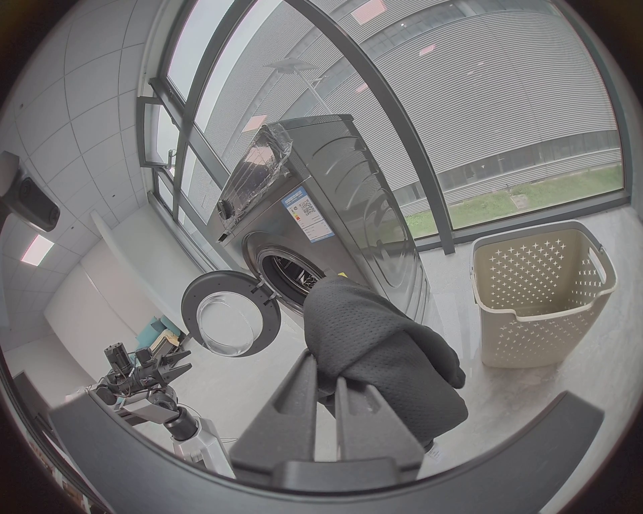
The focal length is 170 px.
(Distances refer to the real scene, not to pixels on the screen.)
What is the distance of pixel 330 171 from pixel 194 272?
4360 mm

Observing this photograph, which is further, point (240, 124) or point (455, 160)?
point (240, 124)

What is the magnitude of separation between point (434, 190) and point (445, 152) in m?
0.238

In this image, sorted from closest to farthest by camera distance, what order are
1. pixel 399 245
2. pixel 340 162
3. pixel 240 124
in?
pixel 340 162 → pixel 399 245 → pixel 240 124

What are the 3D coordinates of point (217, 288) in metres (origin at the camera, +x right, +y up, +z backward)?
(-0.426, -0.131, -0.641)

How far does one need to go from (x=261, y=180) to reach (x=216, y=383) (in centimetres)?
162.7

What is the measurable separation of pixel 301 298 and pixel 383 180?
554 millimetres

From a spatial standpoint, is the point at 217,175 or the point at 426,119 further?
the point at 217,175

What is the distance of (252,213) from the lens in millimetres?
406

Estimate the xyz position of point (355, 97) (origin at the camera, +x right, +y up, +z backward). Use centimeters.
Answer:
(16.5, 79.5, -66.8)

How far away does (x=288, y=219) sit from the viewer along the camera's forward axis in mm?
362

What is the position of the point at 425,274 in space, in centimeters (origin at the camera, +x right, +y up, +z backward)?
(47.0, -8.4, -71.4)

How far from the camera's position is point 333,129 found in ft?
1.245

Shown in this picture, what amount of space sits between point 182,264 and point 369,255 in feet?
14.501

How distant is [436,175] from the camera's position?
2.558ft

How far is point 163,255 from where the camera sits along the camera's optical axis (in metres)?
3.056

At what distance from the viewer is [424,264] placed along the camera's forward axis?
925 mm

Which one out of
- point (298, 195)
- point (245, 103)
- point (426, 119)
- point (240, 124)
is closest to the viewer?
point (298, 195)

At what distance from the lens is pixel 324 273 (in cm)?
44.0

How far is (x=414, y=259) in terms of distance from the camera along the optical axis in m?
0.616

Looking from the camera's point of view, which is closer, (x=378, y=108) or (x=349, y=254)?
(x=349, y=254)

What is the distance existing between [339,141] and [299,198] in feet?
0.729

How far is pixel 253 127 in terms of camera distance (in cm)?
105.7
